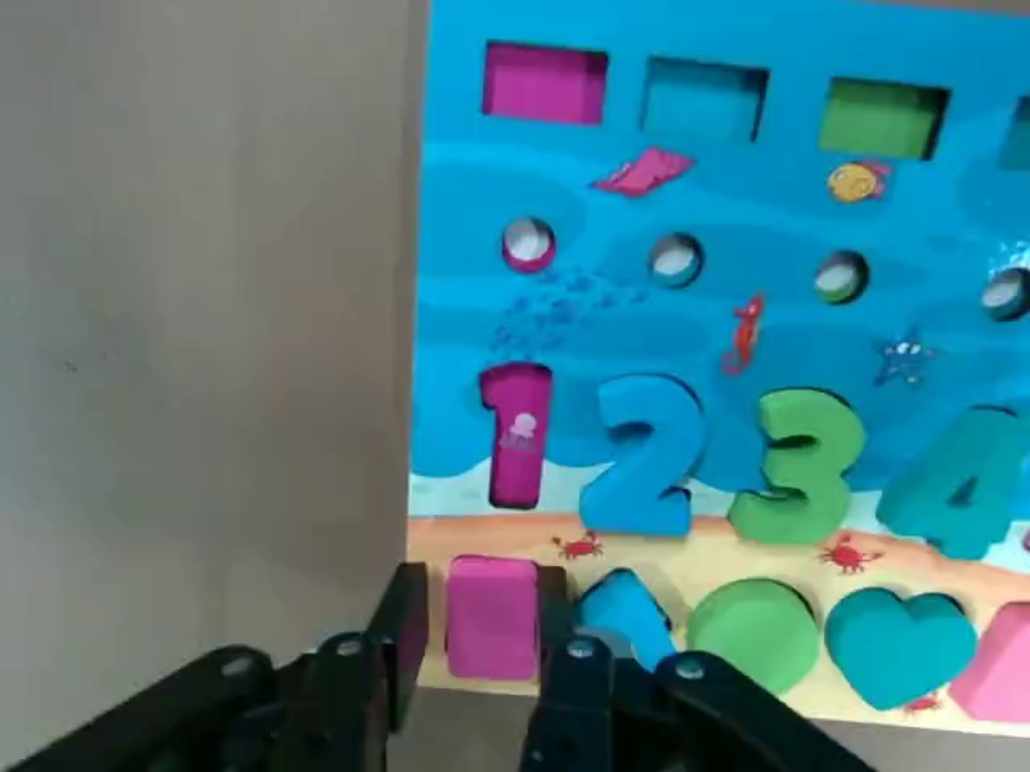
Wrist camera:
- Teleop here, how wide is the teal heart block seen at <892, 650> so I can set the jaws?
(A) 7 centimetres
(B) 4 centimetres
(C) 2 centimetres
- B
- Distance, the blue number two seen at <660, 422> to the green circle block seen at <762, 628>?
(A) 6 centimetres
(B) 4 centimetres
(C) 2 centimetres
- A
